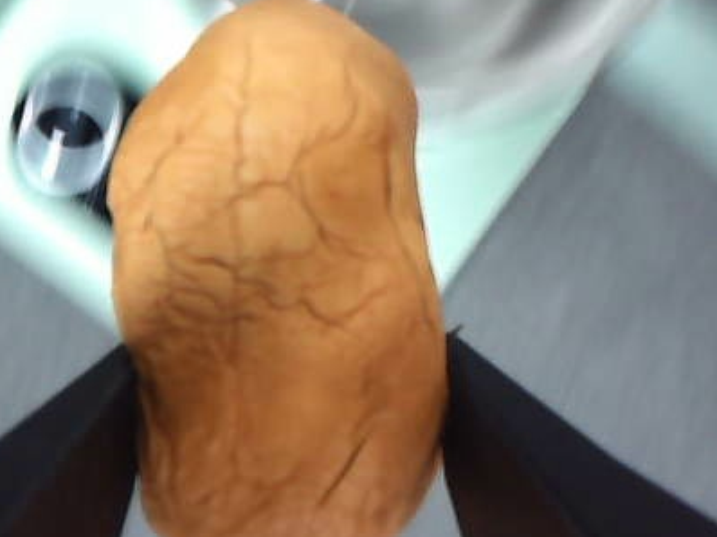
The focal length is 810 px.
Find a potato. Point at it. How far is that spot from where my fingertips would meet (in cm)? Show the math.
Where the fingertips would meet: pixel (293, 365), depth ≈ 12.3 cm
Potato: pixel (283, 282), depth ≈ 10.6 cm
Ahead = object depth - fingertip depth = 10.6 - 12.3 = -1.7 cm
Right of the fingertips ≈ -0.1 cm
Down from the fingertips ≈ -1.5 cm
Straight-line distance = sqrt(ahead^2 + right^2 + down^2) = sqrt((-1.7)^2 + (-0.1)^2 + (-1.5)^2) = 2.3 cm
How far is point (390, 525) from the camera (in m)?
0.10
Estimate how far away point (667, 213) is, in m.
0.35
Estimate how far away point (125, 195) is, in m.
0.11
